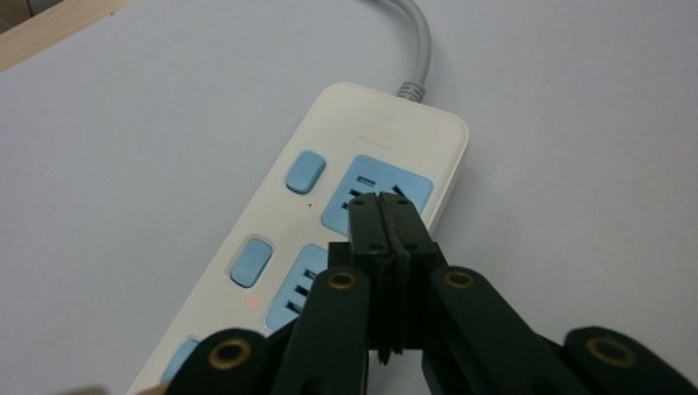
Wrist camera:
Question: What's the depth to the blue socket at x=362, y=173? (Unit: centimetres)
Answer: 14.5 cm

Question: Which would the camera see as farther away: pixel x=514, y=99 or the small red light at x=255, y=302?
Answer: pixel x=514, y=99

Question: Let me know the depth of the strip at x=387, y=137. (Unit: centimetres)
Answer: 15.1 cm

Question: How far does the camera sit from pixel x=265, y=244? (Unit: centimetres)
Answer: 14.0 cm

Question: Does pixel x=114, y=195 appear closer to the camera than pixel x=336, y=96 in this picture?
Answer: nope

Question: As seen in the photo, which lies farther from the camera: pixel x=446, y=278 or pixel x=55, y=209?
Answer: pixel x=55, y=209

